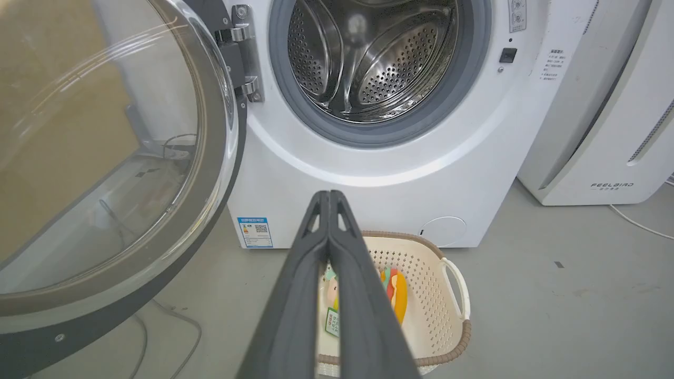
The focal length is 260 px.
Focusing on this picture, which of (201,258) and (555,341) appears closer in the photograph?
(555,341)

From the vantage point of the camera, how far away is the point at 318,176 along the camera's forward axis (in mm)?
518

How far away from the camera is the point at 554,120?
2.402ft

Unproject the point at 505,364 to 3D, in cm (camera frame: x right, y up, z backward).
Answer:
(32.6, -34.4, -46.4)

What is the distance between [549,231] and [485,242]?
0.22 meters

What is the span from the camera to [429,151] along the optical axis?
497mm

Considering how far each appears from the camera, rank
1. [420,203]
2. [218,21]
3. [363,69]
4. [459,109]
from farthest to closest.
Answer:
1. [363,69]
2. [420,203]
3. [459,109]
4. [218,21]

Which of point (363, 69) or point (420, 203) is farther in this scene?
point (363, 69)

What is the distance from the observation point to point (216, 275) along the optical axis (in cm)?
63.5

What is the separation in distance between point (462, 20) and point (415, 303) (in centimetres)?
52.5

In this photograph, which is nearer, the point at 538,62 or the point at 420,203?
the point at 538,62

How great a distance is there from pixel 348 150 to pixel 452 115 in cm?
19.7

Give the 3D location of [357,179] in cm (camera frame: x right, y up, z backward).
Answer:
(4.8, 0.6, -53.0)

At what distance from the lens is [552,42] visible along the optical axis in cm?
36.1

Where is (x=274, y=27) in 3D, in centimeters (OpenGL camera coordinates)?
(-8.8, 23.1, -37.8)

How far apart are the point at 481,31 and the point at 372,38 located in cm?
38.8

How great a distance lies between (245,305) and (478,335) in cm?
49.7

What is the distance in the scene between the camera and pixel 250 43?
38.6 centimetres

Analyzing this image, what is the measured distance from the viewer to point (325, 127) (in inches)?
18.63

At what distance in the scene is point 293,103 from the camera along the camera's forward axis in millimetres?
446

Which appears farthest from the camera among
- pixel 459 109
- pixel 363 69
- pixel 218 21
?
pixel 363 69

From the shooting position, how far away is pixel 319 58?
0.74 metres

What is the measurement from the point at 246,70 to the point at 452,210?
0.49 meters
